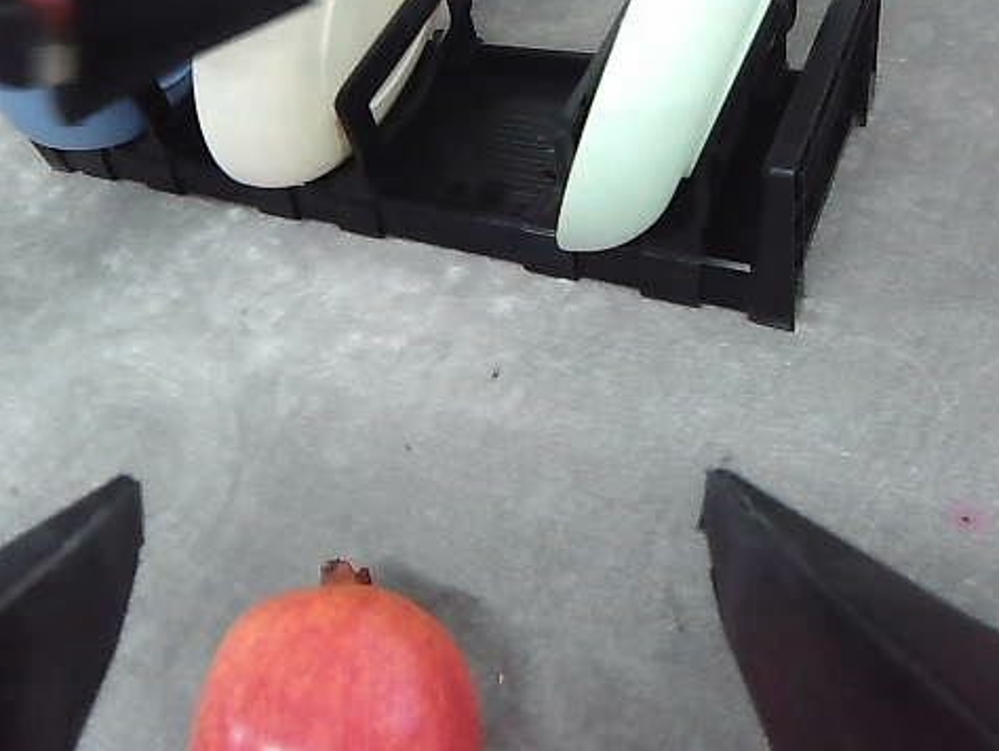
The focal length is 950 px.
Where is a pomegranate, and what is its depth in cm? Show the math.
Pixel: (338, 692)
Edge pixels: (207, 671), (468, 671)
Apparent span = 468 - 207 = 261 px
Physical span ≈ 7.0 cm
Depth = focal length * physical span / apparent span = 950 * 7.0 / 261 = 25.5 cm
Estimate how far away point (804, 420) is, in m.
0.315
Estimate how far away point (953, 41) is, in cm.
39.7
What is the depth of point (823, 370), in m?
0.324
